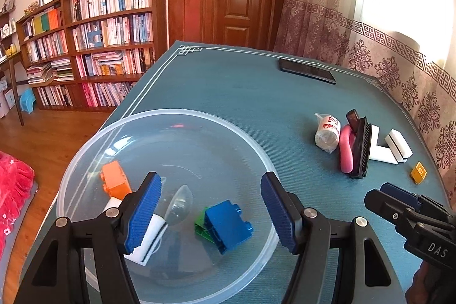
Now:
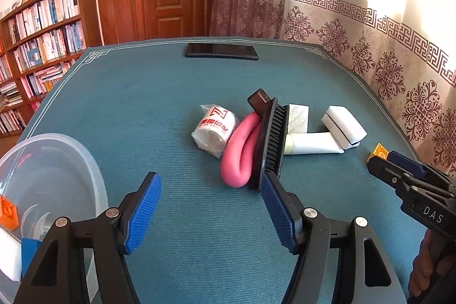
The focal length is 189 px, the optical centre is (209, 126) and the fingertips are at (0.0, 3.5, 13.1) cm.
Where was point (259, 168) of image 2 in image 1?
[359, 162]
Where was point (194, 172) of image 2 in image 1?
[315, 161]
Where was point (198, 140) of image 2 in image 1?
[320, 138]
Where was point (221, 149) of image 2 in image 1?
[334, 147]
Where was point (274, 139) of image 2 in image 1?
[366, 146]
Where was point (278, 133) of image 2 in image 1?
[367, 142]
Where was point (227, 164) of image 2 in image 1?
[346, 158]
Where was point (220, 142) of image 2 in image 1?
[335, 142]
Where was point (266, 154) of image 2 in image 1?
[362, 155]
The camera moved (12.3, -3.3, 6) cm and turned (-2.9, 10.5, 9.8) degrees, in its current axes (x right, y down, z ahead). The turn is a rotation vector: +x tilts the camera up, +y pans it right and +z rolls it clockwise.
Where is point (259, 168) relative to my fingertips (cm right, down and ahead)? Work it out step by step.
Match in image 1: (359, 162)
Lens distortion: too large to triangulate
Estimated depth ~ 16.9 cm
Right of the camera ~ 4.7 cm
Down from the camera ~ 3.9 cm
From the fingertips = (right, down, depth) - fingertips = (4.7, 3.9, 16.9) - (0.0, 3.5, 13.1) = (4.7, 0.4, 3.8) cm
Between the fingers? no
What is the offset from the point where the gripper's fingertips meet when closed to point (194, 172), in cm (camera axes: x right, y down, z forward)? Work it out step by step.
Match in image 1: (315, 161)
Lens distortion: too large to triangulate
Estimated depth ~ 19.2 cm
Right of the camera = (x - centre x) * depth / focal length = (194 - 209) * 19.2 / 189 = -1.5 cm
Down from the camera = (y - centre y) * depth / focal length = (172 - 126) * 19.2 / 189 = 4.7 cm
From the fingertips = (right, down, depth) - fingertips = (-1.5, 4.7, 19.2) - (0.0, 3.5, 13.1) = (-1.5, 1.2, 6.1) cm
Between the fingers? no
